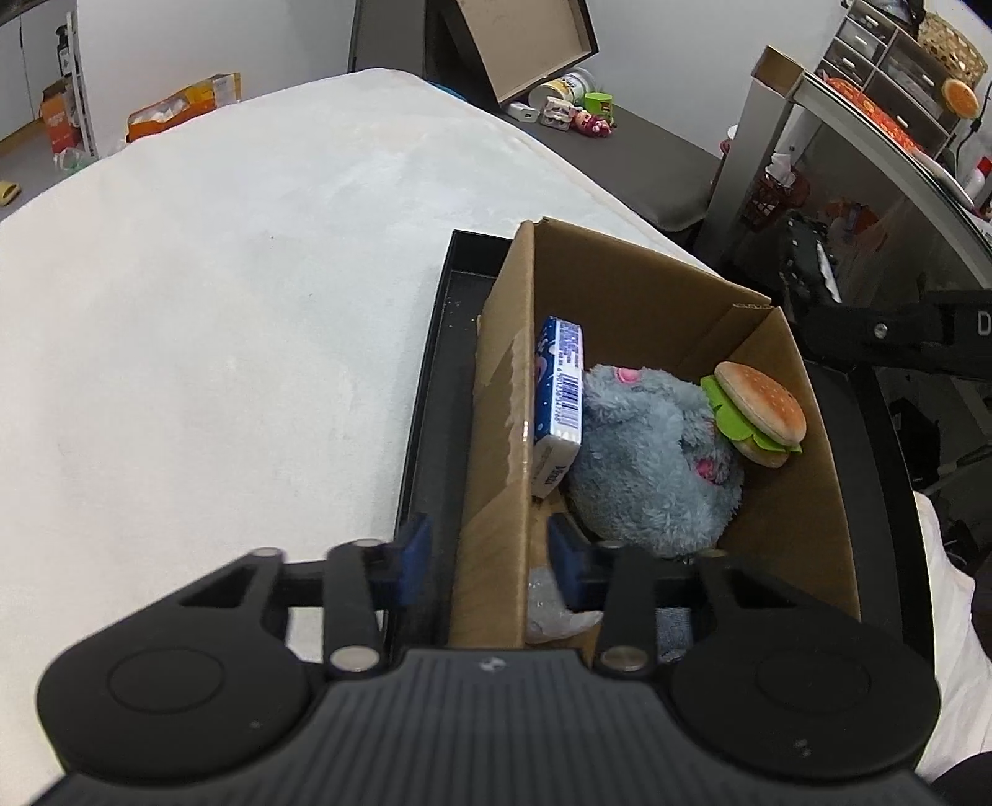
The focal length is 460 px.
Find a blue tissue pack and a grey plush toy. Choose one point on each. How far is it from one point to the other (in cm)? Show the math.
Blue tissue pack: at (558, 397), depth ≈ 19.2 cm
Grey plush toy: at (651, 459), depth ≈ 18.2 cm
Offset across the image ≈ 4.6 cm
Depth offset = 19.2 - 18.2 = 1.0 cm
Distance = sqrt(offset across the image^2 + depth offset^2) = sqrt(4.6^2 + 1.0^2) = 4.7 cm
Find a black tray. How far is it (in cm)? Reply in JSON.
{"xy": [433, 397], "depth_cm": 25.3}
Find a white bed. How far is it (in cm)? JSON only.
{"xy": [217, 309], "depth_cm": 25.5}
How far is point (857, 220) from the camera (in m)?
0.476
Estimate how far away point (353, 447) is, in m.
0.229
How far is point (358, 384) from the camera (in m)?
0.249
